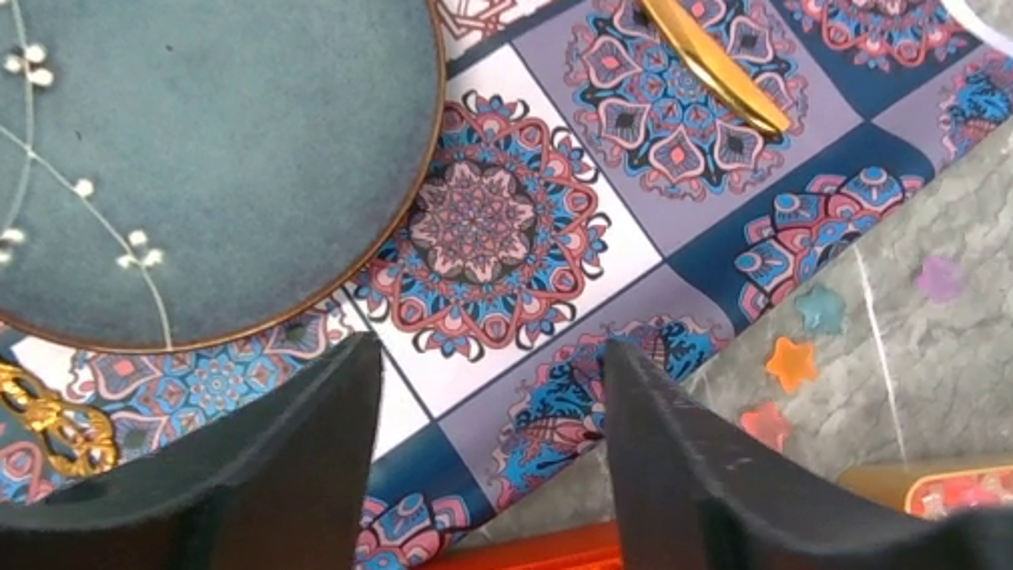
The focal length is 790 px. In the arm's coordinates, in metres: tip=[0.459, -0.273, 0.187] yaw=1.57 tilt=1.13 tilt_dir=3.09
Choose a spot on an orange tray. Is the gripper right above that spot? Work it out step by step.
Orange tray: at (586, 548)
Going straight down, the gripper lands at: (459, 409)
Error right in the image ≈ 0.045 m
Error up in the image ≈ -0.049 m
Image right, in the arm's axes = (cos(yaw), sin(yaw)) = (cos(1.57), sin(1.57)) = (0.001, 1.000)
Image up, in the arm's axes = (-sin(yaw), cos(yaw)) = (-1.000, 0.001)
Move = error right × image right + error up × image up = 0.045 × (0.001, 1.000) + (-0.049) × (-1.000, 0.001) = (0.049, 0.045) m
Goal = tip + move = (0.459, -0.273) + (0.049, 0.045) = (0.508, -0.228) m
Distance to move = √(0.049² + 0.045²) = 0.067 m
Lined up (within 0.02 m)? 0.067 ≥ 0.02, so no
